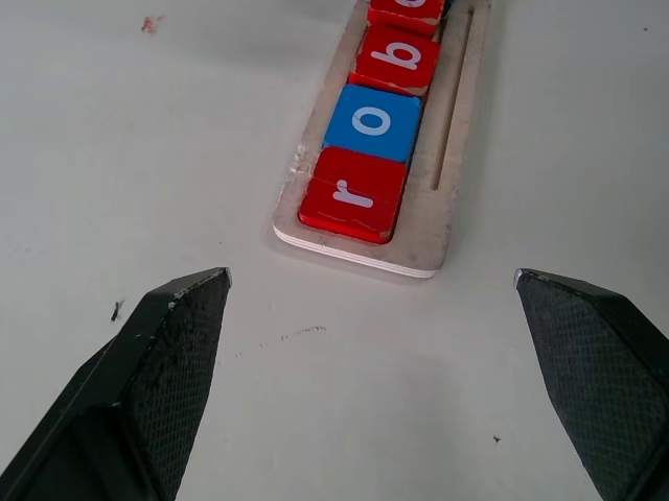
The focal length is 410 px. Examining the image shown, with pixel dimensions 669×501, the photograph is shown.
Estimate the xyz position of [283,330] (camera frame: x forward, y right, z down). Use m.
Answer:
(0.132, -0.016, 0.025)

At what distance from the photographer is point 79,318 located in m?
0.133

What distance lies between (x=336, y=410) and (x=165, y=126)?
125 millimetres

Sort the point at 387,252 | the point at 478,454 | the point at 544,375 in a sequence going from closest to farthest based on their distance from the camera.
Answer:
the point at 544,375, the point at 478,454, the point at 387,252

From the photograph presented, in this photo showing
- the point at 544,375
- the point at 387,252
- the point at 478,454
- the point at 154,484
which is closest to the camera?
the point at 154,484

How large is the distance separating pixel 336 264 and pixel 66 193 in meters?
0.103

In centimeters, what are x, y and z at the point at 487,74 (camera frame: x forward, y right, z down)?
(17.2, 6.4, -7.5)

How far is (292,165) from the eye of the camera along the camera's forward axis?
0.487ft

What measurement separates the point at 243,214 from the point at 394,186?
0.054 metres

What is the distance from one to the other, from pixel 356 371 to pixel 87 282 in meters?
0.095

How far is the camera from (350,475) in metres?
0.115

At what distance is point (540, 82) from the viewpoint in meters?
0.172

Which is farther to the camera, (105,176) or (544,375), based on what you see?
(105,176)

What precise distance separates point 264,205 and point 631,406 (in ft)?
0.390

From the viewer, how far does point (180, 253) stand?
141 millimetres

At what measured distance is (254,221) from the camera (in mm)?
146

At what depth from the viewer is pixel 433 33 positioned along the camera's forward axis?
0.173m

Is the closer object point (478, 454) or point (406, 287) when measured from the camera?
point (478, 454)

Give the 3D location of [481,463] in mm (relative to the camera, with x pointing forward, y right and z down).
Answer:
(114, 41, 60)

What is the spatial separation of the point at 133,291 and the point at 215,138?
6.6 cm

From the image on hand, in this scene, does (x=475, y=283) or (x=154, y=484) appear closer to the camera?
(x=154, y=484)

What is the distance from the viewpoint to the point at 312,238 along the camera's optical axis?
0.138 m

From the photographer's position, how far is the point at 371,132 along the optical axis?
5.87 inches
